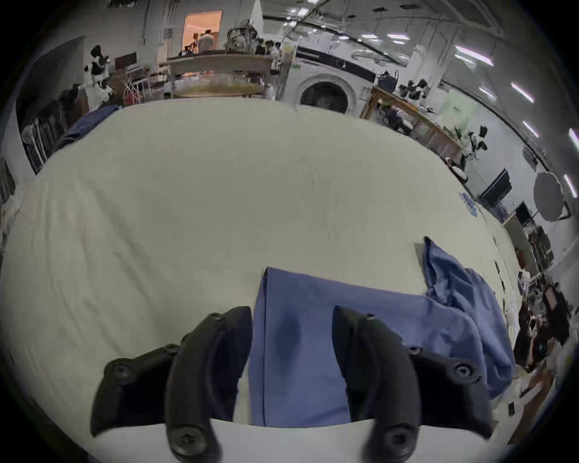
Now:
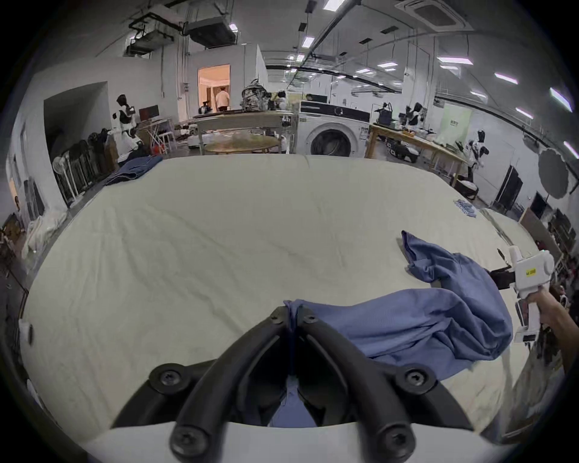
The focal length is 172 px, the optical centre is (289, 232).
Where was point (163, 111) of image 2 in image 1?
[141, 59]
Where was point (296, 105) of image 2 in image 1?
[290, 53]
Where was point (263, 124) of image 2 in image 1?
[247, 68]
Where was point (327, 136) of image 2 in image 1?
[322, 89]
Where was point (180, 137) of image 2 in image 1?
[157, 85]
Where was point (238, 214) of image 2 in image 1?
[162, 190]
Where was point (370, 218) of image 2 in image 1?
[381, 210]
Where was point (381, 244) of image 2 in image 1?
[396, 263]
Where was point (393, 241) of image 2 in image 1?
[412, 255]
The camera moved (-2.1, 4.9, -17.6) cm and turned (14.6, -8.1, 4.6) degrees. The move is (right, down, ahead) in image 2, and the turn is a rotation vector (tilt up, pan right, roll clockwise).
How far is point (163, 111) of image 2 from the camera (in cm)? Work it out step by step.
Same point in image 1: (141, 59)
Lens distortion: too large to triangulate
Estimated depth ≈ 308.1 cm
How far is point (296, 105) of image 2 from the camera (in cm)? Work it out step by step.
Same point in image 1: (290, 53)
Lens distortion: too large to triangulate
Estimated depth ≈ 109.4 cm
